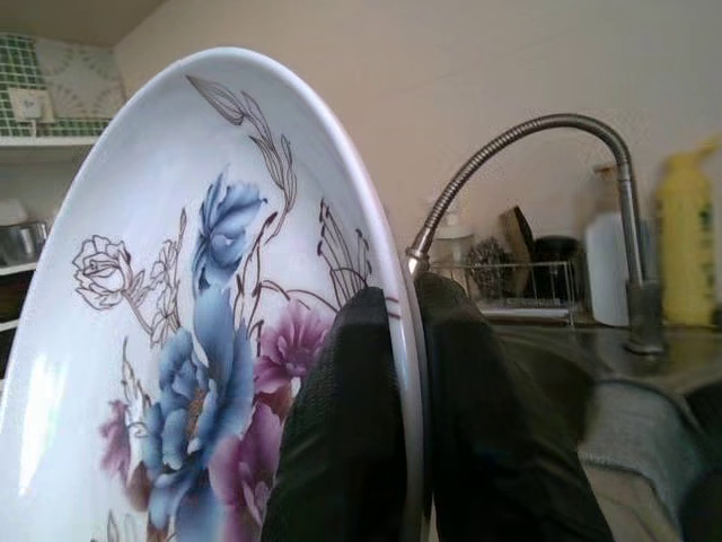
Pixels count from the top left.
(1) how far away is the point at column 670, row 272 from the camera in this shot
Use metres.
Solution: Around 0.501 m.
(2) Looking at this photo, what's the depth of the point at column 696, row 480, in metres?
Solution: Around 0.331 m.
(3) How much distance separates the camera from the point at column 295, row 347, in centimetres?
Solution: Around 12.1 cm.
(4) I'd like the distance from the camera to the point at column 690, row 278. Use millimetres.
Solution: Around 493 mm.
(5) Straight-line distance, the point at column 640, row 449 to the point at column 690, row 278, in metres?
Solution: Around 0.271 m.
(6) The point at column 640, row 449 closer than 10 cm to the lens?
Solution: No.
